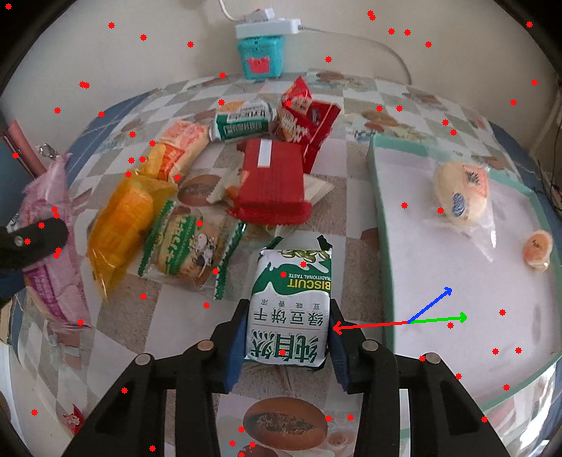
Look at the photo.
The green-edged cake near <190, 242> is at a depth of 13.9cm.
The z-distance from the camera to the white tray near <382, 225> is 13.6cm.
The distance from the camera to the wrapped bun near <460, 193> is 12.3cm.
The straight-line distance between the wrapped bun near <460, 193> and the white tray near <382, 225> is 7.6cm.
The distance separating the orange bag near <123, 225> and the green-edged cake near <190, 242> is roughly 6.2cm.
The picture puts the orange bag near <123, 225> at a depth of 13.3cm.
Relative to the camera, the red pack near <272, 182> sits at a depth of 13.1cm.
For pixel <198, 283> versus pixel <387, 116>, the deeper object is pixel <387, 116>.
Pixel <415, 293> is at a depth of 13.3cm.
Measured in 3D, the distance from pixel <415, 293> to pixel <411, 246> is 3.7cm.
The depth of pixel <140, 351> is 12.4cm.
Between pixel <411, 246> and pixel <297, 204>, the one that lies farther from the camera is pixel <411, 246>.
